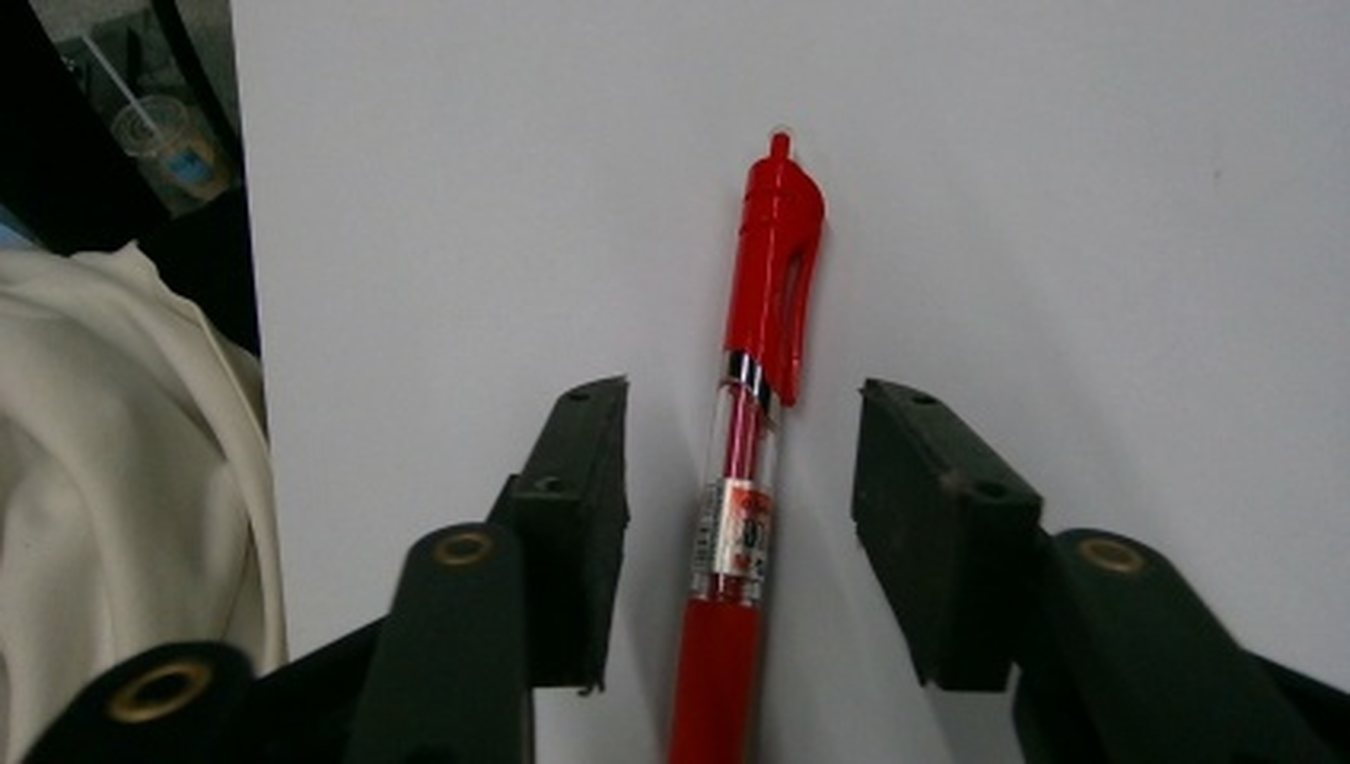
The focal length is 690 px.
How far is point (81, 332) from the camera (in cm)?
21.0
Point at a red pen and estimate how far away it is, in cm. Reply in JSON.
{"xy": [784, 202], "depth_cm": 13.4}
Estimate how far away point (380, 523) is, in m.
0.125
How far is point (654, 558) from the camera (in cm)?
12.0
